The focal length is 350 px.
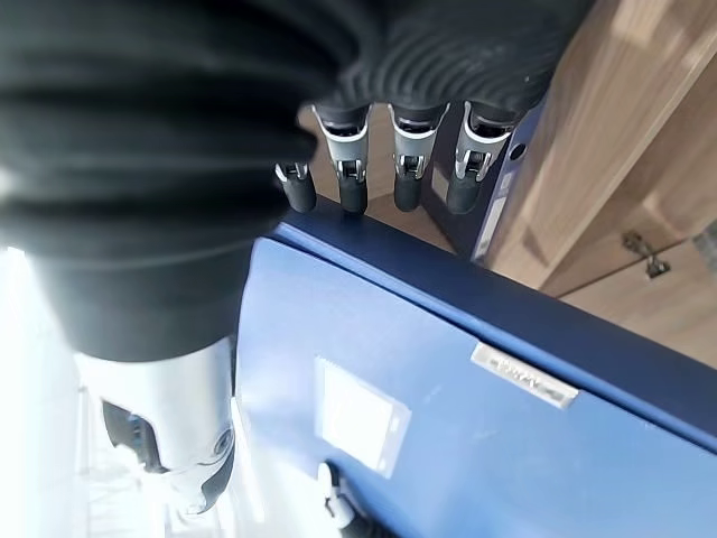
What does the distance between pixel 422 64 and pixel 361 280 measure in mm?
118

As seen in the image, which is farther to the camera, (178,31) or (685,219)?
(685,219)

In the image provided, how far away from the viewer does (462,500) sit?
228 millimetres

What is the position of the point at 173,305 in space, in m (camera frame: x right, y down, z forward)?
(-0.041, 0.005, 0.086)

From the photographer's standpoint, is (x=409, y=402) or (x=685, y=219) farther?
(x=685, y=219)

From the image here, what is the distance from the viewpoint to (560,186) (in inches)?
16.99

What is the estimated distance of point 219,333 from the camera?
0.108 meters

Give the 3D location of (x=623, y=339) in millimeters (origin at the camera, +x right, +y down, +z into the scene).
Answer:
(130, 24, 163)

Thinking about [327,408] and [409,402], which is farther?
[327,408]

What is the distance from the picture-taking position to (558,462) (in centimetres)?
17.0

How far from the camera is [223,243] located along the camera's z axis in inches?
2.43

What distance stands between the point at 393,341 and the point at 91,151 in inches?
6.42

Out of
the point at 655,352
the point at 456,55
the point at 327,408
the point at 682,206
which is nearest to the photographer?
the point at 456,55

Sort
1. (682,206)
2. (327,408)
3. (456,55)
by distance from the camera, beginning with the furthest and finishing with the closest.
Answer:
(682,206) → (327,408) → (456,55)

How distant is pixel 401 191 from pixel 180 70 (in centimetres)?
14.4

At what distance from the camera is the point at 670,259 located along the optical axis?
2.283ft

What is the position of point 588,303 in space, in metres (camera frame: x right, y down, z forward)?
(0.462, 0.032, 0.662)

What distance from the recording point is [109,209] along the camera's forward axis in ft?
0.174

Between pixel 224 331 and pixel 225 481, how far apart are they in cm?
10.3

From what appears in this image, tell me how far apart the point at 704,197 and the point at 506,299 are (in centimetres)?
74.9

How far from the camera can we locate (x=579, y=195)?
414 millimetres

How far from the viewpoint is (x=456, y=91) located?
0.078m

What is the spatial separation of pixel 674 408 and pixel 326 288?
157 millimetres
